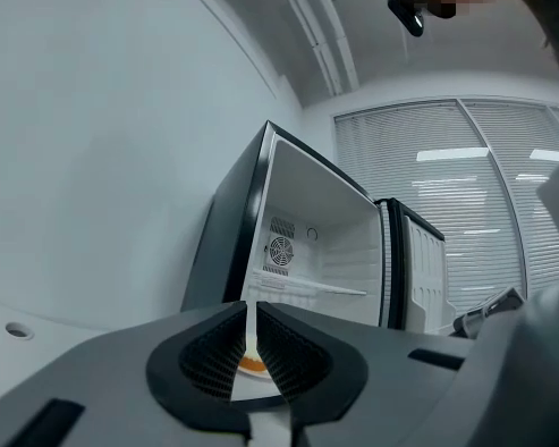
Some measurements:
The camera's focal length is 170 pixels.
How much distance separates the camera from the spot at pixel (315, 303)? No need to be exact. I'd estimate 54 cm.
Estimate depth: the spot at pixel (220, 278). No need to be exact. 21 cm, roughly.
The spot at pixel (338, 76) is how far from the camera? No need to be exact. Estimated at 129 cm.
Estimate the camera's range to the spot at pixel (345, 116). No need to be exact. The camera is 133 cm from the spot at pixel (345, 116).
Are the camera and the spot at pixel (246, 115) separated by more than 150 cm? no
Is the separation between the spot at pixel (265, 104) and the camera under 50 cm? no
